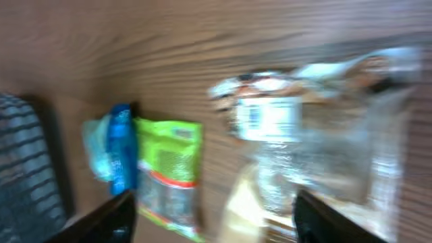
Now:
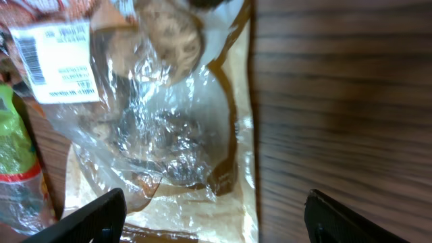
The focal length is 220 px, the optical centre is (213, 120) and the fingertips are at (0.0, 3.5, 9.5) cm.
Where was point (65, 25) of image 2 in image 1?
[283, 99]
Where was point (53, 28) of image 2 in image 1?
[275, 100]
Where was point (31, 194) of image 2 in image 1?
[189, 199]
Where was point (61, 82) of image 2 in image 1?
[273, 129]
